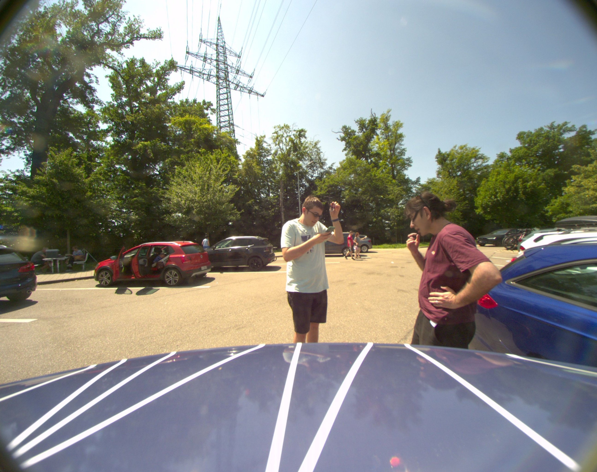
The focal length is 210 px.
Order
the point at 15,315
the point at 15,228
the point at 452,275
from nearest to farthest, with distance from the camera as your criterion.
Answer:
1. the point at 452,275
2. the point at 15,315
3. the point at 15,228

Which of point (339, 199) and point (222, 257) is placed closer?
point (222, 257)

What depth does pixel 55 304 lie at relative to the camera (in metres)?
5.84

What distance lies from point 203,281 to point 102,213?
9.57m

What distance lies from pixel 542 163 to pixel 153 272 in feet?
236

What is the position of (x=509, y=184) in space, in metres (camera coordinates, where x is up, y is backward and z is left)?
(6.23, -24.11, -24.17)

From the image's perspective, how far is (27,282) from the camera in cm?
542

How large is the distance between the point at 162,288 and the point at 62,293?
3.12 meters

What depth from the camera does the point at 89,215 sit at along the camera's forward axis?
1216cm

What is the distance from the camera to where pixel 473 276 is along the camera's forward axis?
3.74 feet

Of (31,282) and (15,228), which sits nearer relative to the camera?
(31,282)

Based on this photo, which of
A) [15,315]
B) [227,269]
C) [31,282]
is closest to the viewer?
[15,315]

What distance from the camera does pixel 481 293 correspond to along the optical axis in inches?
41.3

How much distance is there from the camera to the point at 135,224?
62.2 feet

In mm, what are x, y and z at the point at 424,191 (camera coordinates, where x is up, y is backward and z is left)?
(7809, -35233, -20954)

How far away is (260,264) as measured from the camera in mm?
9475

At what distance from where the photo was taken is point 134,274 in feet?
20.6

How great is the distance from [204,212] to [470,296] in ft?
57.7

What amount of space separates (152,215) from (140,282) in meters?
17.0

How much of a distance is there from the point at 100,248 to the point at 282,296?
2376 cm

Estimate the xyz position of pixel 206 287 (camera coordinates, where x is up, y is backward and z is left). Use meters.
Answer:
(-1.69, -7.19, 3.18)

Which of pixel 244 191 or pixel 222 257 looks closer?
pixel 222 257

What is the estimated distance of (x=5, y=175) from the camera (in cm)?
1779
